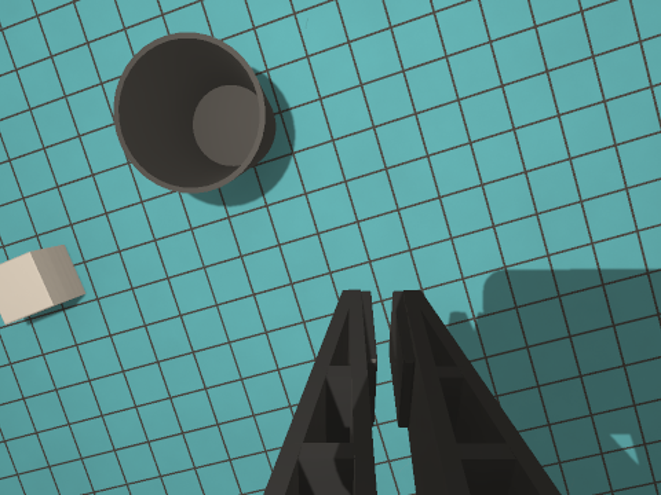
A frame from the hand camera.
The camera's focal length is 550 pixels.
Is the cup less than 70 centimeters away from the gripper tips or not?
Yes
Give me the side offset to the spot at <108, 206>, measured from the fingertips. Answer in cm. Reply in plain English.
Measured left/right from the fingertips, the spot at <108, 206> sits 17.3 centimeters to the left.
How far forward of the tool tip is the block, along the tool axis, in cm? Reply in plain English.
Only counting the approach direction, the block is forward of the fingertip plane by 20.6 centimeters.
